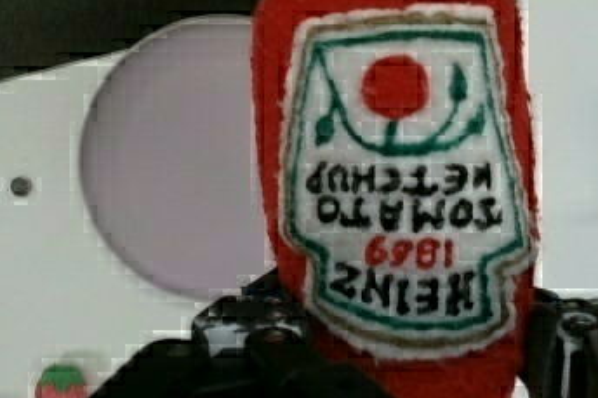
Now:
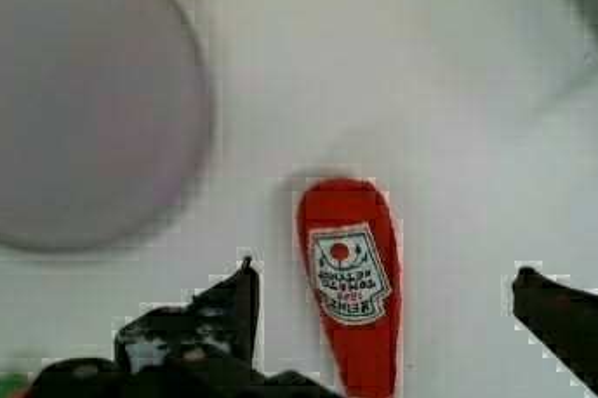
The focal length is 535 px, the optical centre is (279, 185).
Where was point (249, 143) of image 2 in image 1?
out of view
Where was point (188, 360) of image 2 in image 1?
on the gripper
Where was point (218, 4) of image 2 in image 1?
out of view
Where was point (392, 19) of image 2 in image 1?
out of view
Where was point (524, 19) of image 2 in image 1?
out of view
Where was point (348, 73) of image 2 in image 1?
out of view
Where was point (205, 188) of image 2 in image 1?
out of view
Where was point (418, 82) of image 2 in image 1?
out of view
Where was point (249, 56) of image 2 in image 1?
out of view
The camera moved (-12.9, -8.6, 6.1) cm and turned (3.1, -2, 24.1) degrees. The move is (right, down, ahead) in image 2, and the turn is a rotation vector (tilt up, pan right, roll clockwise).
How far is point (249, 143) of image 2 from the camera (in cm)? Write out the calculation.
Same point in image 1: out of view, so can't triangulate
Depth by eye ≈ 40.7 cm
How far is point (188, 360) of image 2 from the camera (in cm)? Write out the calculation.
Same point in image 1: it moves with the camera, so can't triangulate
Depth by eye ≈ 9.9 cm
